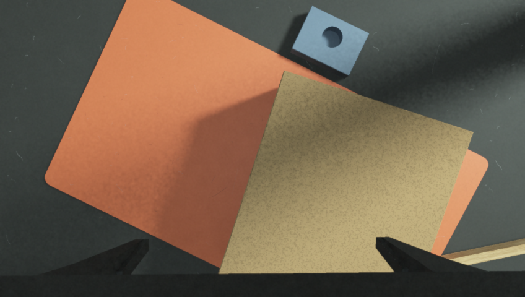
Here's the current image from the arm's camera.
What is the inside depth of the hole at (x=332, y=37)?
12 millimeters
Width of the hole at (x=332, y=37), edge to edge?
21 millimeters
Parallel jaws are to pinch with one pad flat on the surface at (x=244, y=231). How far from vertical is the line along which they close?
0°
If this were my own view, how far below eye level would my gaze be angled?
87°
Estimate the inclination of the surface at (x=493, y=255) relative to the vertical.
90°
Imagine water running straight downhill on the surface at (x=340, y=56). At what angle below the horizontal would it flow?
0°
